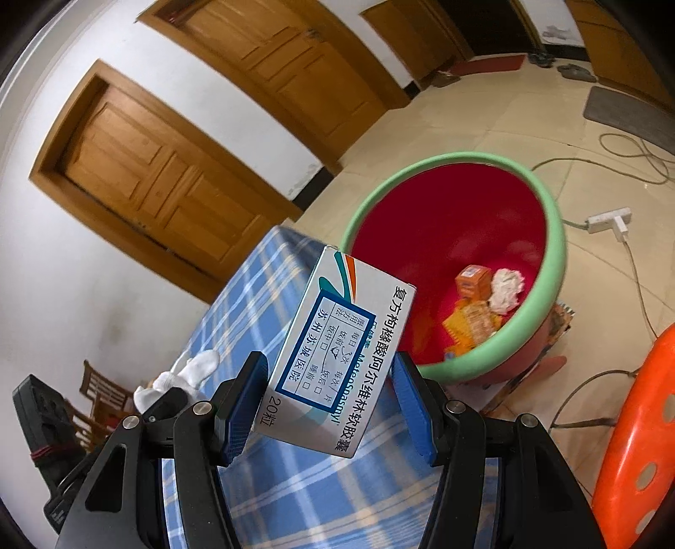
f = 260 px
Of pixel (x=210, y=449) and pixel (x=315, y=297), the one in front from the camera's view is pixel (x=210, y=449).
Looking through the camera, pixel (x=139, y=178) is about 1.409 m away.
As far as I can tell, pixel (x=352, y=487) is 0.137 m from the camera.
The direct distance between pixel (x=210, y=449) and pixel (x=387, y=349) works out to 0.087 m.
As for pixel (x=387, y=349) and pixel (x=198, y=291), the farther away is pixel (x=198, y=291).
distance from pixel (x=198, y=291) to pixel (x=139, y=178) is roughly 1.006 m
Pixel (x=152, y=129) has a depth from the camera of 1.249 m.
